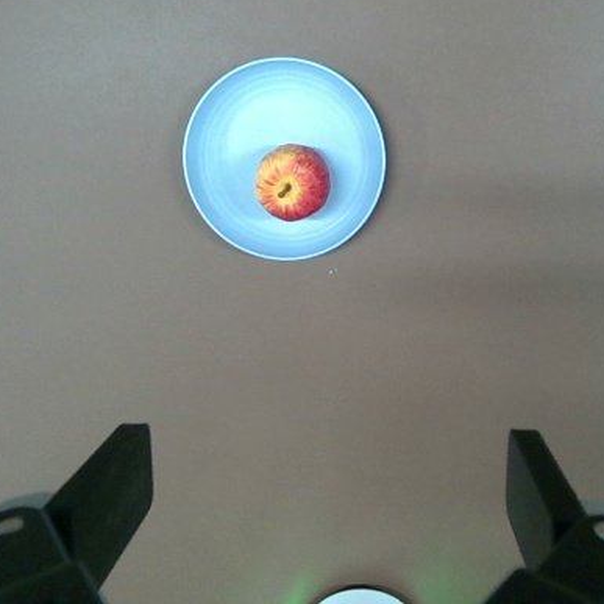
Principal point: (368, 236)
Q1. Where in 3D space is the apple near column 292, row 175, relative to the camera? Use the camera axes x forward, y right, z up and give the answer in cm.
A1. (55.8, -7.0, 5.6)

